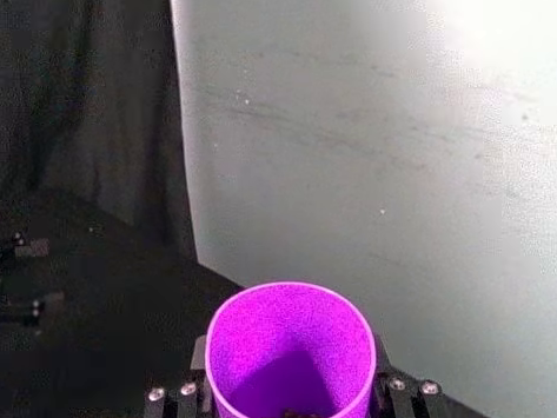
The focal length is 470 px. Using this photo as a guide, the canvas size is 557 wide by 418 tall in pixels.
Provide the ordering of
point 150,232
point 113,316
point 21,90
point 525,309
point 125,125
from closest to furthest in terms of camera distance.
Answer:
point 113,316 → point 525,309 → point 21,90 → point 125,125 → point 150,232

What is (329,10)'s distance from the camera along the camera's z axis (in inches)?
29.64

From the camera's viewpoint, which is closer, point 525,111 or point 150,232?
point 525,111

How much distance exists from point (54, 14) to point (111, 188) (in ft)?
1.218

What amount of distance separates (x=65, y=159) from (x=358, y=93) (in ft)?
1.982

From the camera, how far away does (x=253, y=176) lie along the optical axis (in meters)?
0.972

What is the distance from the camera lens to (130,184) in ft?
3.318

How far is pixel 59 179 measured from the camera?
93.6 cm

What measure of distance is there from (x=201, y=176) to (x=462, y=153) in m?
0.584

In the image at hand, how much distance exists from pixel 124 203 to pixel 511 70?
78.7 cm

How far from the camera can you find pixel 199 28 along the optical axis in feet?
3.062

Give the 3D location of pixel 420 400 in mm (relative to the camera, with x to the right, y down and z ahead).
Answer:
(41, 56, 139)

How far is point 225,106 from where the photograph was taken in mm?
958

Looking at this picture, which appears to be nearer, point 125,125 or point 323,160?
point 323,160

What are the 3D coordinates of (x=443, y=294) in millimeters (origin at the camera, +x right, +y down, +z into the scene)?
(276, 144, 801)

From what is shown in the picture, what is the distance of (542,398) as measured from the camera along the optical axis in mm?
759

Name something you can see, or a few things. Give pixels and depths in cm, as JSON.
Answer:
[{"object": "cup", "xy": [290, 353], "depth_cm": 16.8}]

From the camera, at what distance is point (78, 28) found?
847 millimetres
